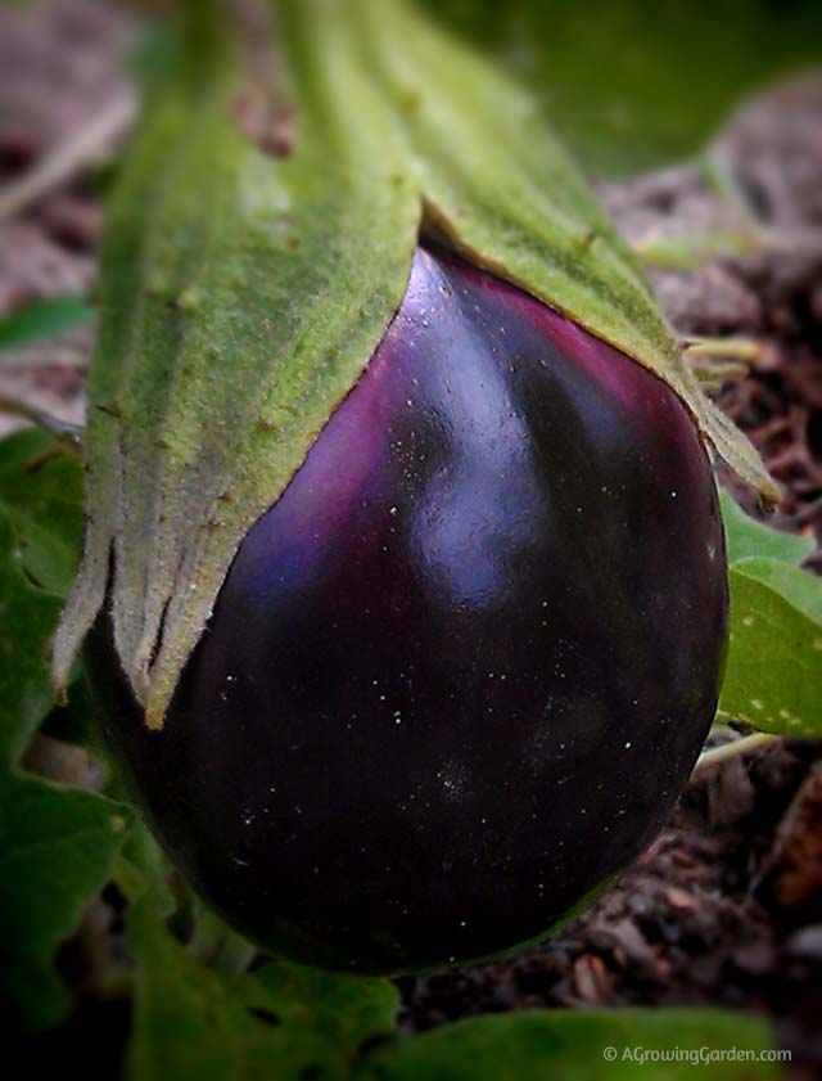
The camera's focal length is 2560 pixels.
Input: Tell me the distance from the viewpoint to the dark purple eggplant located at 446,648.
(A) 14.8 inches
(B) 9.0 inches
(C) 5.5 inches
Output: (A) 14.8 inches
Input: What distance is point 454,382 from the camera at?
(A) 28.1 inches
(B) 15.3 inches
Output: (B) 15.3 inches
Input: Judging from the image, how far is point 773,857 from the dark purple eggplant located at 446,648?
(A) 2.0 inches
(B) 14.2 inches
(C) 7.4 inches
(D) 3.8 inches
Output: (D) 3.8 inches
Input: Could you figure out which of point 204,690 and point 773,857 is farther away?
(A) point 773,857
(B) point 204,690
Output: (A) point 773,857
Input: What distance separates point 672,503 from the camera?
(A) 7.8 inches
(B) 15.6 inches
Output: (B) 15.6 inches
